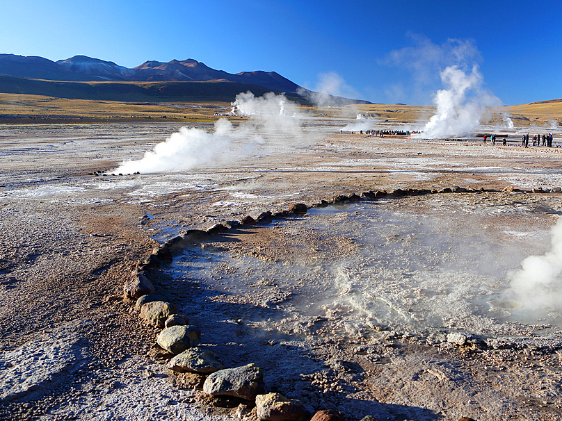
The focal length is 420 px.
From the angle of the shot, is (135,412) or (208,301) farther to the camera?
(208,301)

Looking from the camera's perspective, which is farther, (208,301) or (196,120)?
(196,120)

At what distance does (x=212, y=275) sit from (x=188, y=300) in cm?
76

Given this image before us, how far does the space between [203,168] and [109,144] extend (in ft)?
47.8

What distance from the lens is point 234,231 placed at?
7490 millimetres

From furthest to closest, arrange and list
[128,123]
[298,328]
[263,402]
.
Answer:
[128,123], [298,328], [263,402]

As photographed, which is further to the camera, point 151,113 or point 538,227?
point 151,113

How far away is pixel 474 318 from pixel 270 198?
7.02 m

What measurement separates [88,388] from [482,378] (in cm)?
300

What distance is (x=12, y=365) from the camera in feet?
11.4

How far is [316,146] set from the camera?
27458 mm

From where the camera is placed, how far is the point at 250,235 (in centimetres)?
730

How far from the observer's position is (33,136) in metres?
33.6

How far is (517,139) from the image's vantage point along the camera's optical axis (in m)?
35.4

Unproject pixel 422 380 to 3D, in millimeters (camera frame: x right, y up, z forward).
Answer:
(1100, -1320, 3208)

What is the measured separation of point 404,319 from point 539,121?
73926 millimetres

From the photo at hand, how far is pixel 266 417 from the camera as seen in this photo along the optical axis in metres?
2.71

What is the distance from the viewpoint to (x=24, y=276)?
5398mm

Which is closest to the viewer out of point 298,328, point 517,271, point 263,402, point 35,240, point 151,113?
point 263,402

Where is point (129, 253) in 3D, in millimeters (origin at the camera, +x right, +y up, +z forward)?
(-2230, -643, 6352)

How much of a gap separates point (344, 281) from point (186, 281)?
2.01 meters

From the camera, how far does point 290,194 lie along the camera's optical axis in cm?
1121

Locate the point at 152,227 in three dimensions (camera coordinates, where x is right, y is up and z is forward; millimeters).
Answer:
(-2375, -317, 7956)
